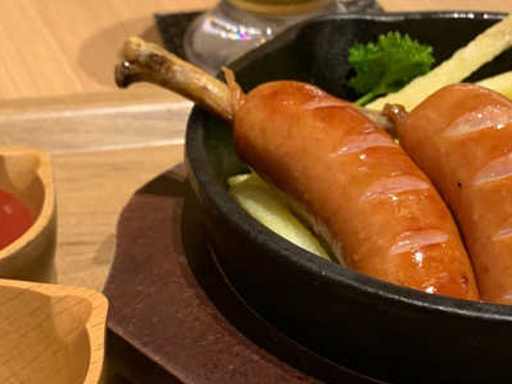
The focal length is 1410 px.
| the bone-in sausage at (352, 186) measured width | 0.036 m |
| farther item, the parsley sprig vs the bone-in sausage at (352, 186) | The parsley sprig |
